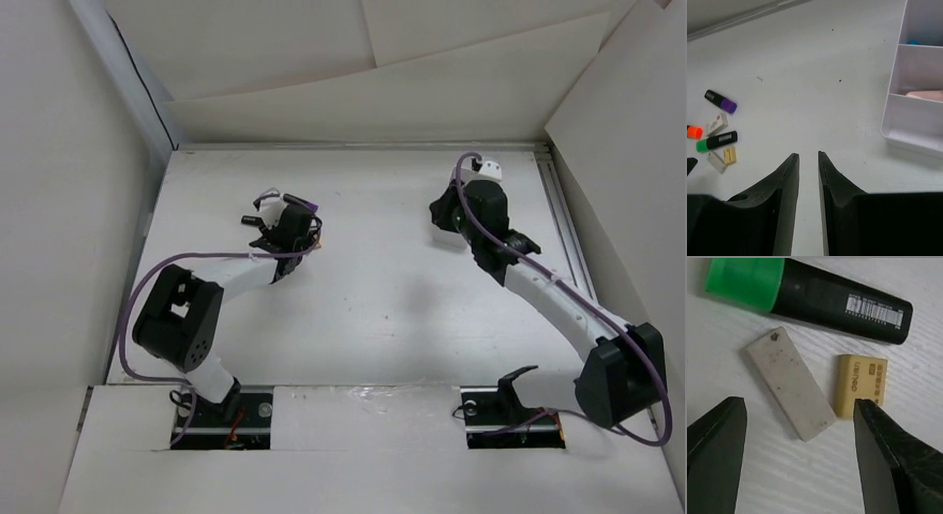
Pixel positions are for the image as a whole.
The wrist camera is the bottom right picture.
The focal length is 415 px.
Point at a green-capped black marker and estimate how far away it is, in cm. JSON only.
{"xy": [801, 292], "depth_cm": 19.3}
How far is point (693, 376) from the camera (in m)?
0.193
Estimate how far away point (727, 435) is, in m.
0.121
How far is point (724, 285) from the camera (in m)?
0.183
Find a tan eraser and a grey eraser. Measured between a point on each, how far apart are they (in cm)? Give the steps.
Tan eraser: pixel (860, 384), depth ≈ 20.5 cm
Grey eraser: pixel (789, 383), depth ≈ 19.6 cm
Gap across the image ≈ 3.5 cm
Depth gap = 20.5 - 19.6 = 0.9 cm
Total distance = √(gap across the image² + depth gap²) = √(3.5² + 0.9²) = 3.6 cm
